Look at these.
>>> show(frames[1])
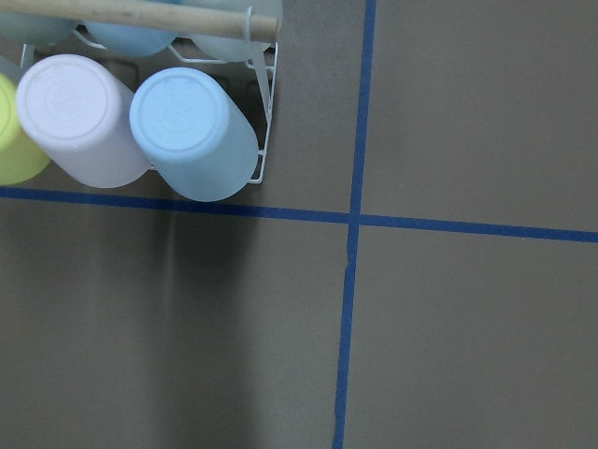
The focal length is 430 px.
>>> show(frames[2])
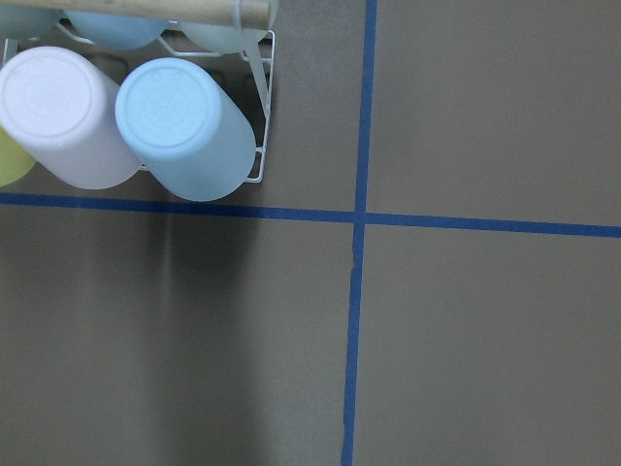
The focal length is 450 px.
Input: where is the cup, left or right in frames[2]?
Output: left
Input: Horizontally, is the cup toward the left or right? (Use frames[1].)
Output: left
